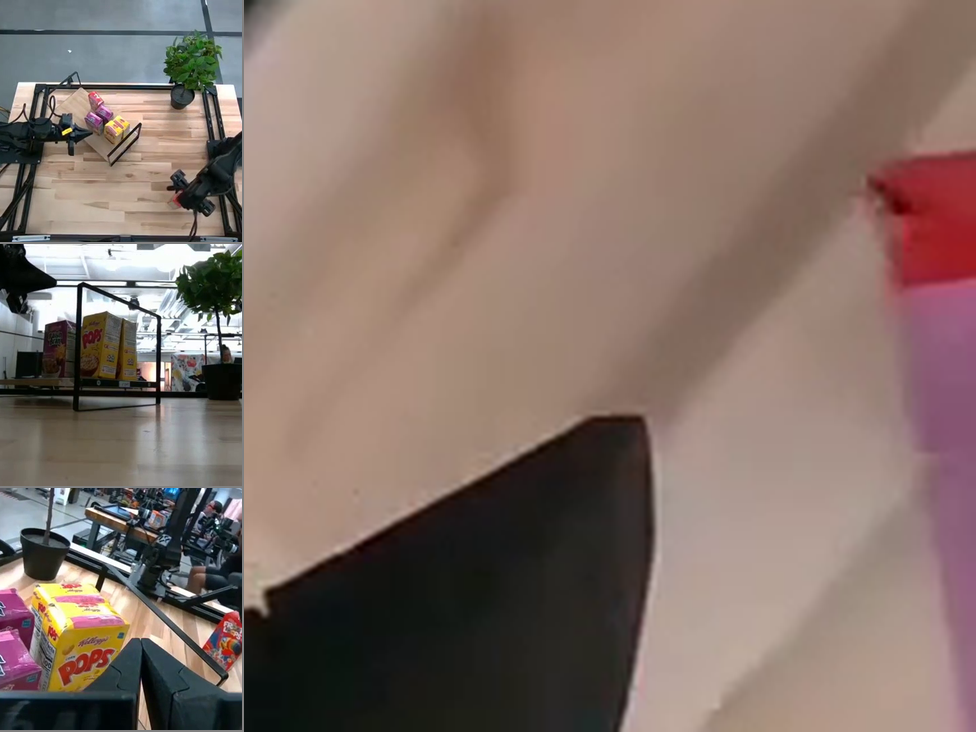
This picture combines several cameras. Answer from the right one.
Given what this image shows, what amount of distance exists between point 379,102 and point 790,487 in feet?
0.300

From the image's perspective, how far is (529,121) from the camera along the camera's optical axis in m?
0.246

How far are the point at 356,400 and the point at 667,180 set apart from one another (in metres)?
0.063

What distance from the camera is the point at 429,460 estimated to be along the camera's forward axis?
256 mm

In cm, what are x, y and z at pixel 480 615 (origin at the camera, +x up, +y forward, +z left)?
(-1.3, 8.2, 0.6)

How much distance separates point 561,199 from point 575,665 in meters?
0.157

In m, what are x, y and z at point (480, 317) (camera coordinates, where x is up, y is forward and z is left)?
(0.008, 0.252, 0.020)

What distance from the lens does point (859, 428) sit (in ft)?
0.772

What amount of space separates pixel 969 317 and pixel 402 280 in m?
0.161

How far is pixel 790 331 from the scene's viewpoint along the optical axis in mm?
237

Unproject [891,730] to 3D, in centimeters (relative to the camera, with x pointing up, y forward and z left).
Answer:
(-5.8, 23.9, -4.5)

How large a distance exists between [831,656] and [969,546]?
137mm

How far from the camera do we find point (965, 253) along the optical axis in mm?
105

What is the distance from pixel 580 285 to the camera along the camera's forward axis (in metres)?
0.246

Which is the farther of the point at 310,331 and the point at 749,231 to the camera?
the point at 310,331

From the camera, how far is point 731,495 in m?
0.242

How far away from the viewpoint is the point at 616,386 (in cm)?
24.6

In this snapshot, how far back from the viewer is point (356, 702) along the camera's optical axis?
0.234 feet

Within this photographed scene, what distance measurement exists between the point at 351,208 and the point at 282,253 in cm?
1.4
